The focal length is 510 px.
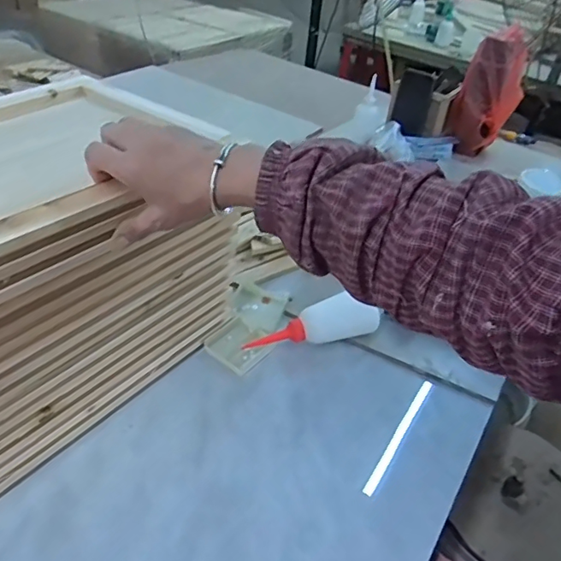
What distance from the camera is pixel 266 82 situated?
5.587 ft

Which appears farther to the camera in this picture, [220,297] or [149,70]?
[149,70]

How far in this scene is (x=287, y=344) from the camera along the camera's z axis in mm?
659

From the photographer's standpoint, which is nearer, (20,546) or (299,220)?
(299,220)

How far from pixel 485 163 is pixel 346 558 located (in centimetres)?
97.9

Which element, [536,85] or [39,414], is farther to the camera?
[536,85]

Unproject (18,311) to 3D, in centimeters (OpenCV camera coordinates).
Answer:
(-20.2, 2.4, 39.7)

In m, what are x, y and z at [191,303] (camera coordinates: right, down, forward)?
(-0.104, 0.026, 0.592)

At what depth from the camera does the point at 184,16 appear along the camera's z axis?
2494 millimetres

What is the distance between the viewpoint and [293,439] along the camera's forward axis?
58.0 cm

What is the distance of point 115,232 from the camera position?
41.3 centimetres

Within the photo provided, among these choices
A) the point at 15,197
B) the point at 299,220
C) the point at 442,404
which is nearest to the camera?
the point at 299,220

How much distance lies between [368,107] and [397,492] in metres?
0.853

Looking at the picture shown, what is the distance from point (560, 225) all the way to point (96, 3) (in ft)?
7.904

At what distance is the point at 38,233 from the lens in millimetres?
371

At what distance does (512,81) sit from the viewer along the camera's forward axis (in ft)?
3.497

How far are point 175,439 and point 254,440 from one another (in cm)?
8.5

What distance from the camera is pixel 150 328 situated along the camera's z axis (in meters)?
0.553

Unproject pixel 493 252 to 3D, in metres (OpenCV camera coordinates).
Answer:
(0.123, -0.016, 0.288)

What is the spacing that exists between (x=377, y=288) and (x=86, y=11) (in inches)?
95.65

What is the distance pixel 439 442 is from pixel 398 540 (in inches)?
4.98

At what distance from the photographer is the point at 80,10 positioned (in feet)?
7.318

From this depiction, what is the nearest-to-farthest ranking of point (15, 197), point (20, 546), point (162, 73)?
point (15, 197) < point (20, 546) < point (162, 73)
